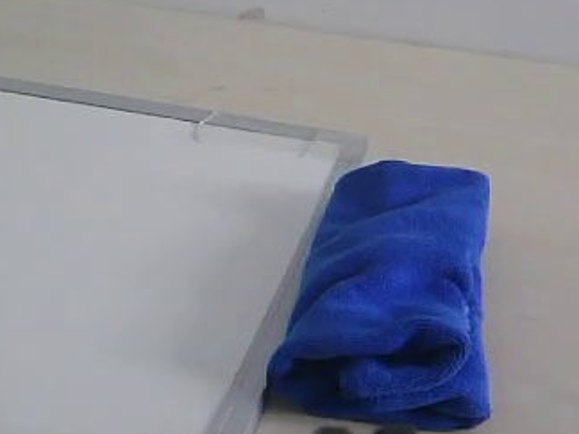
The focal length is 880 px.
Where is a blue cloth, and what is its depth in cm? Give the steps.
Position in the image: (397, 290)
Edge pixels: (300, 282), (481, 303)
Apparent size = √((481 - 300)² + (303 - 282)²) = 182 px
True size ≈ 8.2 cm
Depth = focal length × true size / apparent size = 880 × 8.2 / 182 = 39.6 cm
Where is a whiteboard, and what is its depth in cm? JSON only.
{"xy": [4, 254], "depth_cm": 42.3}
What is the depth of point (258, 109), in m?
0.561
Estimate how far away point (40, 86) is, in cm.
55.9
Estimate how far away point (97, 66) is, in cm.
59.1
